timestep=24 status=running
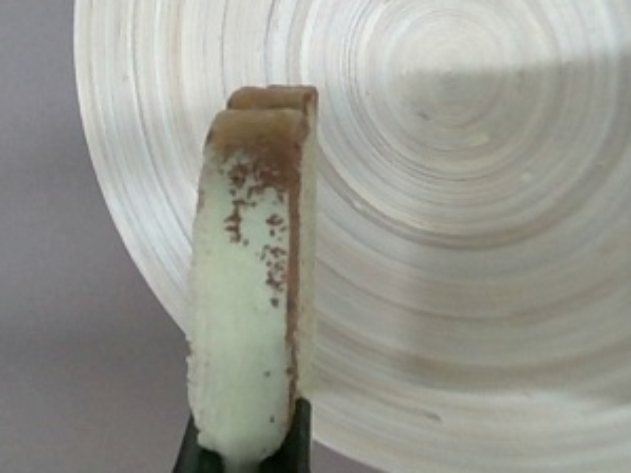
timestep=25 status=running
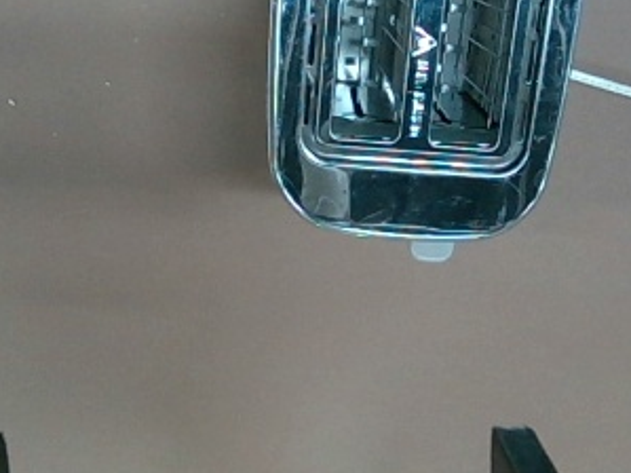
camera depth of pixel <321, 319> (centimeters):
66.0
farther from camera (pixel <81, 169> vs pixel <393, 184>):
pixel <81, 169>
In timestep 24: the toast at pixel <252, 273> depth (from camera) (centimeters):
12.3
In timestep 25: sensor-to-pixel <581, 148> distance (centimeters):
60.9
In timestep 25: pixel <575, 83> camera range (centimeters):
59.1
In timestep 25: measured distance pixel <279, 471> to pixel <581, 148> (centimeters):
36.2
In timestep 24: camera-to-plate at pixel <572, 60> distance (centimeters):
27.0
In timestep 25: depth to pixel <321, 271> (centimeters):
64.4
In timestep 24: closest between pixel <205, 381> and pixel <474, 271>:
pixel <205, 381>
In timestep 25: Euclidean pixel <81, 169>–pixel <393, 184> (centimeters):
28.4
